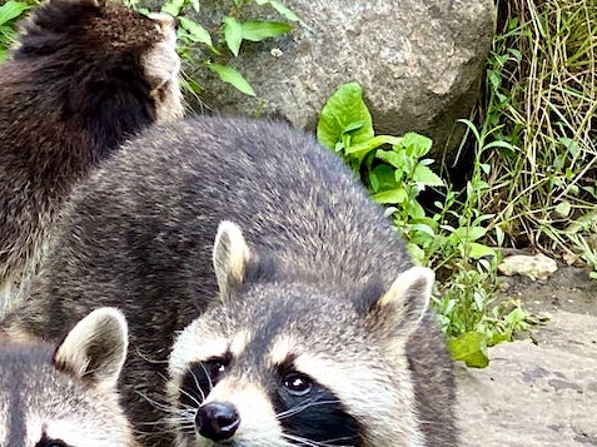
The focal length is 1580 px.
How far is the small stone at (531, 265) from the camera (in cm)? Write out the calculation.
Edge pixels: (498, 266), (557, 267)
True size ≈ 24.1 cm
Apparent size = √((557 − 498)² + (267 − 266)²) = 59 px
Distance from the camera = focal length × true size ÷ apparent size = 1580 × 24.1 ÷ 59 = 645.4 cm
